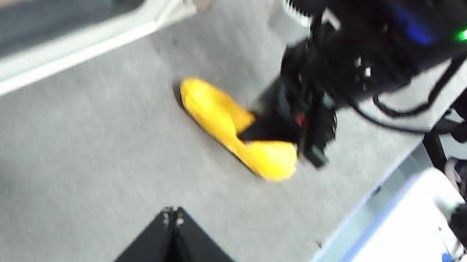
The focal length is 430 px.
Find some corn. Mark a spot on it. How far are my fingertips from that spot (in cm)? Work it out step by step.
Where the fingertips would meet: pixel (176, 238), depth ≈ 12.3 cm
Corn: pixel (233, 129), depth ≈ 40.0 cm
Ahead = object depth − fingertip depth = 40.0 − 12.3 = 27.7 cm
Right of the fingertips ≈ 5.5 cm
Down from the fingertips ≈ -3.4 cm
Total distance = √(ahead² + right² + down²) = √(27.7² + 5.5² + (-3.4)²) = 28.4 cm
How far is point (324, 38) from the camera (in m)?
0.309
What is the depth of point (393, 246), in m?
0.478
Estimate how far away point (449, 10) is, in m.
0.236
